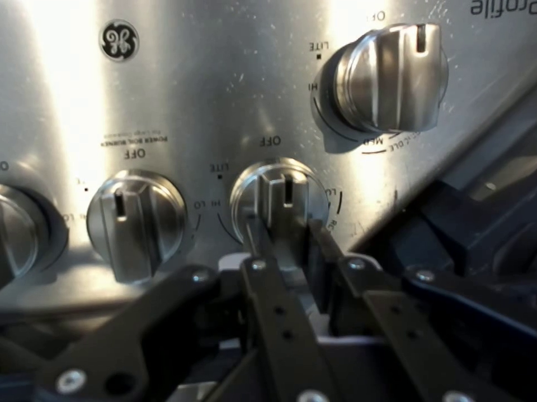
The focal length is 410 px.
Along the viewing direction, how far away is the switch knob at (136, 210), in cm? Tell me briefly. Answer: The switch knob at (136, 210) is at a depth of 15.3 cm.
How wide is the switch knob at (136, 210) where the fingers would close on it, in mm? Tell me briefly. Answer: The physical width of the switch knob at (136, 210) comes out to 42 mm.
